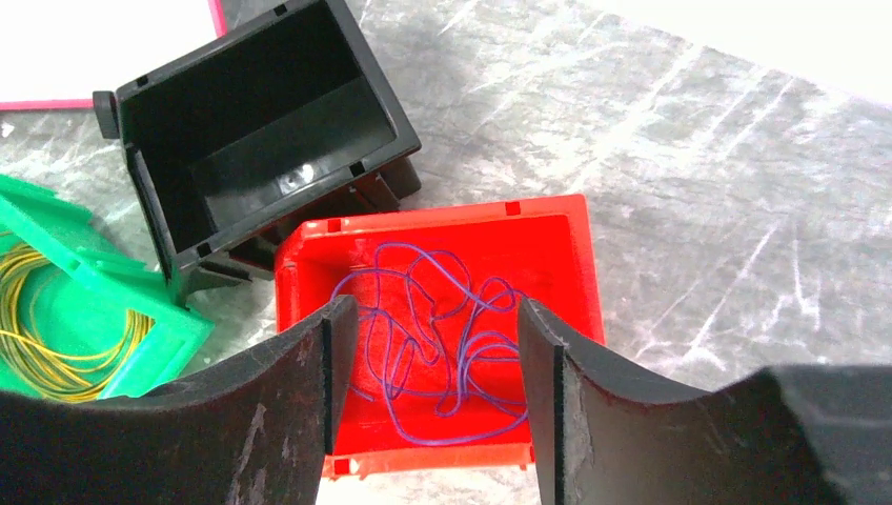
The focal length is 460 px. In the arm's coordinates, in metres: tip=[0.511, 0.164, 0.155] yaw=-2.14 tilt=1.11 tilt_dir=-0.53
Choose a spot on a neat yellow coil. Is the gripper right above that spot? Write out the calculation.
Neat yellow coil: pixel (69, 379)
Going straight down, the gripper lands at: (466, 332)
Error right in the image: about -0.271 m
Error up in the image: about -0.030 m
Image right, in the arm's axes = (cos(yaw), sin(yaw)) = (cos(-2.14), sin(-2.14)) = (-0.539, -0.842)
Image up, in the arm's axes = (-sin(yaw), cos(yaw)) = (0.842, -0.539)
Move = error right * image right + error up * image up = -0.271 * (-0.539, -0.842) + (-0.030) * (0.842, -0.539) = (0.121, 0.244) m
New position = tip + move = (0.511, 0.164) + (0.121, 0.244) = (0.632, 0.408) m
Distance to move = sqrt(0.121^2 + 0.244^2) = 0.272 m
Lined up (within 0.02 m)? 0.272 >= 0.02, so no
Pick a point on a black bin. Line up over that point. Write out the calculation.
Black bin: pixel (267, 136)
Going straight down, the gripper lands at: (466, 332)
Error right in the image: about -0.144 m
Error up in the image: about 0.141 m
Image right, in the arm's axes = (cos(yaw), sin(yaw)) = (cos(-2.14), sin(-2.14)) = (-0.539, -0.842)
Image up, in the arm's axes = (-sin(yaw), cos(yaw)) = (0.842, -0.539)
Move = error right * image right + error up * image up = -0.144 * (-0.539, -0.842) + 0.141 * (0.842, -0.539) = (0.196, 0.045) m
New position = tip + move = (0.511, 0.164) + (0.196, 0.045) = (0.707, 0.209) m
Distance to move = sqrt(0.196^2 + 0.045^2) = 0.201 m
Lined up already (within 0.02 m)? 0.201 >= 0.02, so no
